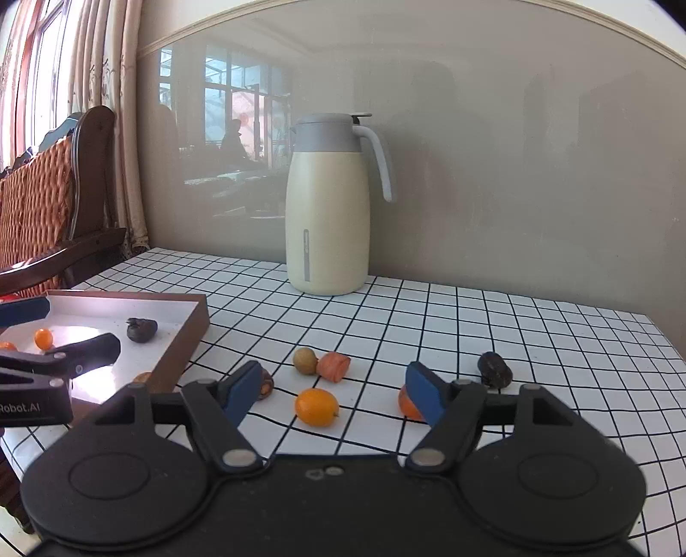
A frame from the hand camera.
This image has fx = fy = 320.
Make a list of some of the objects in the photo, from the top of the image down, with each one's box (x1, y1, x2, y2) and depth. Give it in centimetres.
1. cream thermos jug: [285, 113, 393, 295], 43.7 cm
2. white shallow box: [0, 290, 209, 405], 39.2 cm
3. dark dried fruit: [126, 318, 158, 343], 34.4 cm
4. small brown ball: [292, 347, 318, 375], 31.4 cm
5. dark dried fruit: [478, 351, 513, 389], 27.5 cm
6. dark dried fruit: [258, 368, 274, 400], 28.5 cm
7. orange-red fruit: [398, 385, 424, 421], 25.8 cm

